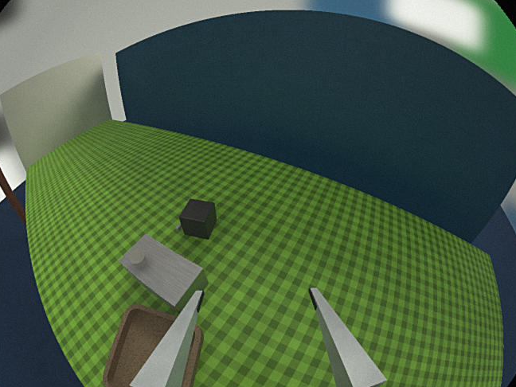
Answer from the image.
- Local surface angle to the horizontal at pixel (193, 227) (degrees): 90
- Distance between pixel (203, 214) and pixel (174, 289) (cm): 12
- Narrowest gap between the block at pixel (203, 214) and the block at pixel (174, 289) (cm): 5
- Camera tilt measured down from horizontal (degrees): 39
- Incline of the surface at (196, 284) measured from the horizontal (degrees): 89
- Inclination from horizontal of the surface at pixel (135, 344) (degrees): 0
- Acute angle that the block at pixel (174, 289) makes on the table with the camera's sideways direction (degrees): 25
